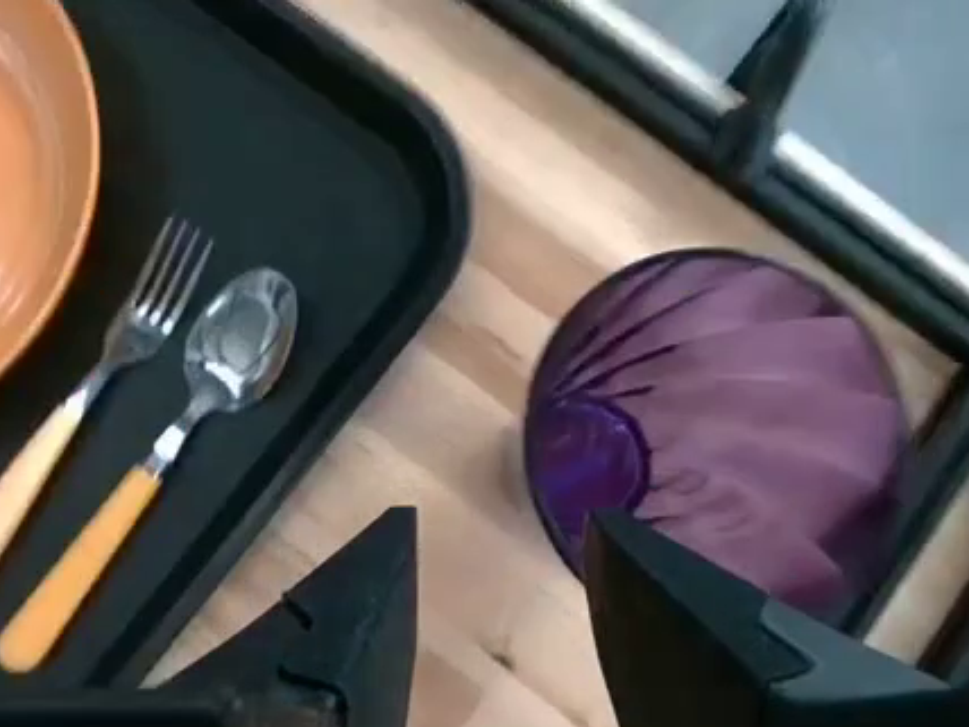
1. If the camera had to face the tray @ (268, 137) squarely, which way would it rotate, left or right?
a) left
b) right
a
2. Starting from the centre of the picture, which direction leads away from the tray @ (268, 137), right or left?
a) right
b) left
a
